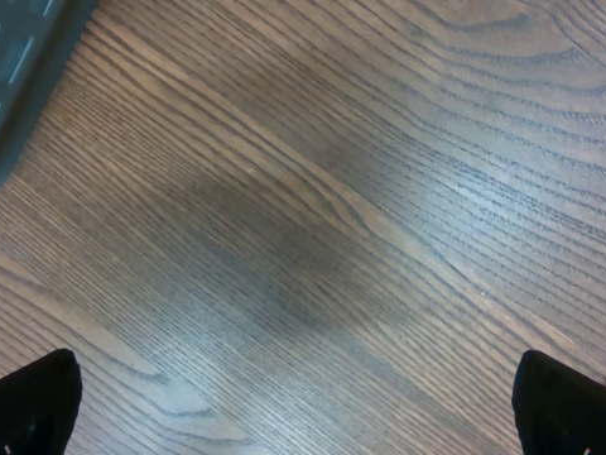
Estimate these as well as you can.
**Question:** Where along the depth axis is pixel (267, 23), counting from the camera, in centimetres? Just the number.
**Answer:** 22.7

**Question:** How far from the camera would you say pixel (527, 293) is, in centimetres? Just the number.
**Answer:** 23.0

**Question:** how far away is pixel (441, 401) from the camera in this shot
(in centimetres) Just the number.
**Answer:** 24.2

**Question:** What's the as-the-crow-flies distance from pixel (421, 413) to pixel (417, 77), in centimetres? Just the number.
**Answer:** 19.3

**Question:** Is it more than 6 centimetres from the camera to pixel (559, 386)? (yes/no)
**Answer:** yes

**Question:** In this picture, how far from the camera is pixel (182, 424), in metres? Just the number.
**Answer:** 0.262

